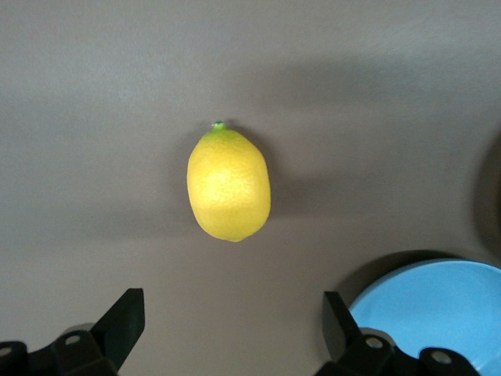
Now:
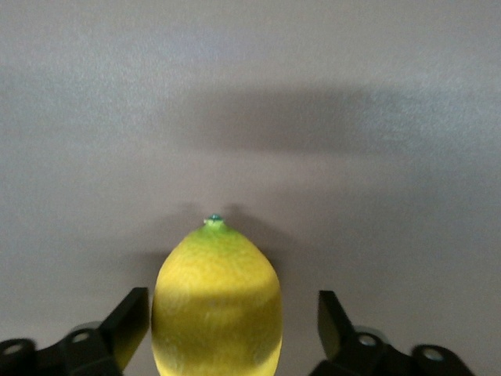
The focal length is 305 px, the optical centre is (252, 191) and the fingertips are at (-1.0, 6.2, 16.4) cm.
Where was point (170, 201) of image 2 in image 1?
[189, 120]
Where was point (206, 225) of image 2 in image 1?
[213, 127]
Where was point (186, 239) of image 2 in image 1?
[203, 137]
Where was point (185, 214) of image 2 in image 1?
[200, 131]
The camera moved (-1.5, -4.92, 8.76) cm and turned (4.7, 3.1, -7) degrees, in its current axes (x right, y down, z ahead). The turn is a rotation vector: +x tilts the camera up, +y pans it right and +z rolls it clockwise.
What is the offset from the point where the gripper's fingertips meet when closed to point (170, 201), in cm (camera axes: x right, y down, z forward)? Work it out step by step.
Match in image 1: (189, 120)
Lens distortion: small
With the camera's turn undone = (189, 120) rotated by (-4.7, -3.1, 7) degrees = (180, 137)
Disparity in y = 137 - 201 = -64 px
Pixels from centre = 137 - 191 = -54 px
Depth = (focal length * move down - pixels from centre * move ahead) / disparity = (305 * (-4.92) - (-54) * 8.76) / (-64) = (-1500.6 - (-473.04)) / (-64) = -1027.56 / (-64) = 16.1 cm
Right of the camera = (x - centre x) * depth / focal length = (170 - 252) * 16.1 / 305 = -4.3 cm
Down from the camera = (y - centre y) * depth / focal length = (201 - 191) * 16.1 / 305 = 0.5 cm
Offset = (right, down, depth) - fingertips = (-4.3, 0.5, 16.1) - (-1.0, 6.2, 16.4) = (-3.3, -5.7, -0.3) cm
Would closing now pinch that exact spot? no
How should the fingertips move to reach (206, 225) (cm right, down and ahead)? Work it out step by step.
Match in image 1: (213, 127)
Lens distortion: small
With the camera's turn undone = (213, 127) rotated by (-4.7, -3.1, 7) degrees = (203, 147)
Disparity in y = 147 - 225 = -78 px
Pixels from centre = 147 - 191 = -44 px
Depth = (focal length * move down - pixels from centre * move ahead) / disparity = (305 * (-4.92) - (-44) * 8.76) / (-78) = (-1500.6 - (-385.44)) / (-78) = -1115.16 / (-78) = 14.3 cm
Right of the camera = (x - centre x) * depth / focal length = (206 - 252) * 14.3 / 305 = -2.2 cm
Down from the camera = (y - centre y) * depth / focal length = (225 - 191) * 14.3 / 305 = 1.6 cm
Offset = (right, down, depth) - fingertips = (-2.2, 1.6, 14.3) - (-1.0, 6.2, 16.4) = (-1.2, -4.6, -2.1) cm
Would closing now pinch that exact spot? no
